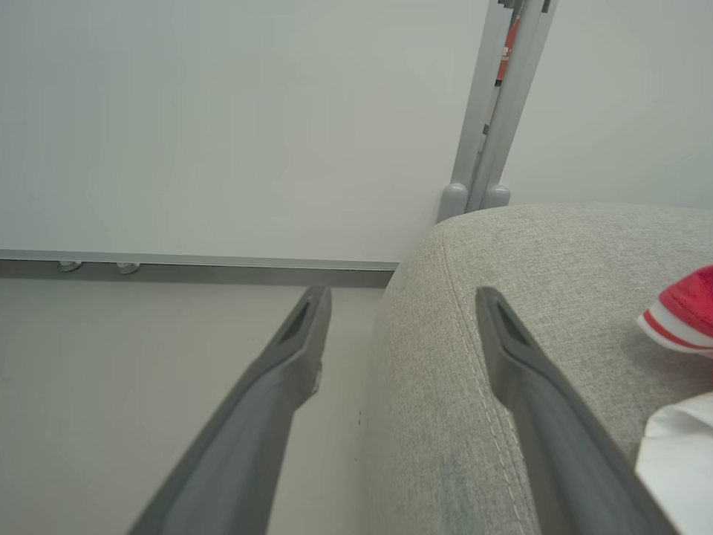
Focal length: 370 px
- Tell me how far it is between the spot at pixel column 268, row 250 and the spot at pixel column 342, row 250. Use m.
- About 0.117 m
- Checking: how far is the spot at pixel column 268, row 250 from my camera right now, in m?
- About 0.600 m
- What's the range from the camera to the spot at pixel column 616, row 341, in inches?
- About 6.4 in
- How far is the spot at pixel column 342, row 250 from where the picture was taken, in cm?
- About 60.2 cm
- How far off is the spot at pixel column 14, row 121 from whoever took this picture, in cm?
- About 46.6 cm
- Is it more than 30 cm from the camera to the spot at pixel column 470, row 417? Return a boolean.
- False
